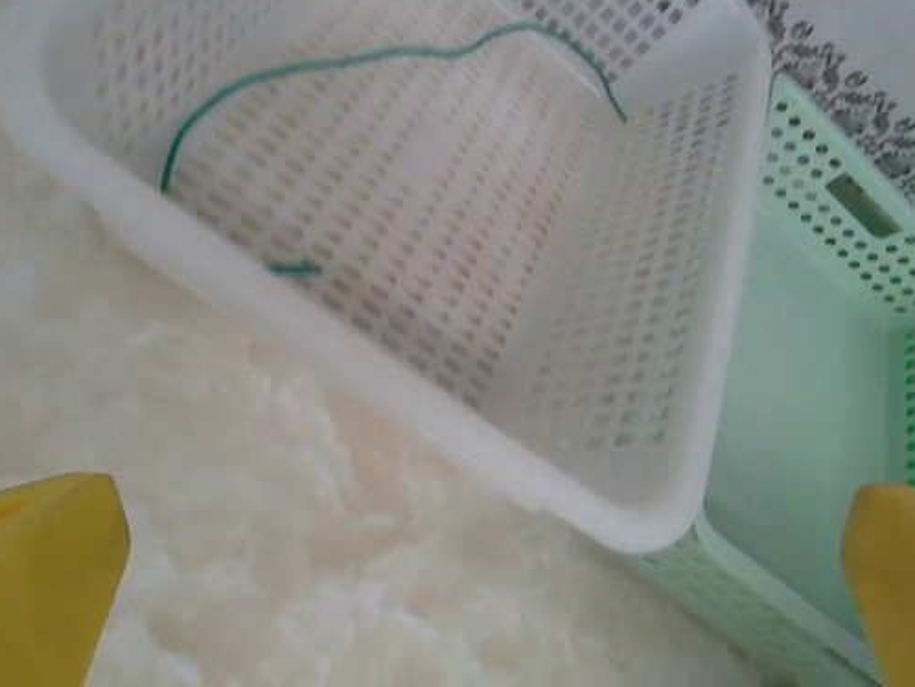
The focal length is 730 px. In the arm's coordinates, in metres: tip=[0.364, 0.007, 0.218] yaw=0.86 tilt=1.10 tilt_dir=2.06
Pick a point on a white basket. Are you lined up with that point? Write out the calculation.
White basket: at (32, 100)
Spot straight below the gripper: (130, 602)
Offset right in the picture ≈ -0.071 m
Offset up in the picture ≈ 0.105 m
Picture right, in the arm's axes = (cos(yaw), sin(yaw)) = (cos(0.86), sin(0.86)) = (0.652, 0.758)
Picture up, in the arm's axes = (-sin(yaw), cos(yaw)) = (-0.758, 0.652)
Move = offset right × picture right + offset up × picture up = -0.071 × (0.652, 0.758) + 0.105 × (-0.758, 0.652) = (-0.126, 0.015) m
Target = tip + move = (0.364, 0.007) + (-0.126, 0.015) = (0.238, 0.022) m
Distance to move = √((-0.126)² + 0.015²) = 0.127 m
Lined up (within 0.02 m)? 0.127 ≥ 0.02, so no
